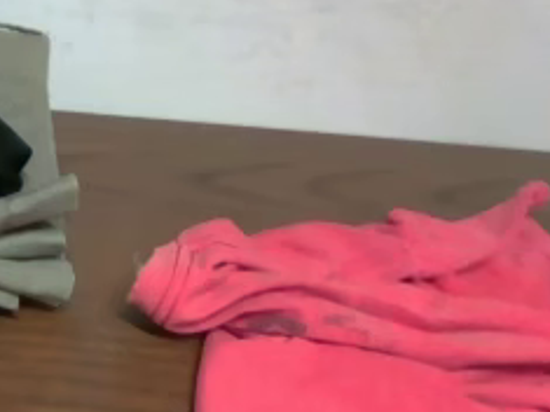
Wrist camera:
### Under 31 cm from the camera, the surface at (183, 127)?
no

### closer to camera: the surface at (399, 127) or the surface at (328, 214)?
the surface at (328, 214)

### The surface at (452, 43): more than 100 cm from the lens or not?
no

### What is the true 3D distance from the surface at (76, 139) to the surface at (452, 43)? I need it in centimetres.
32.1 cm

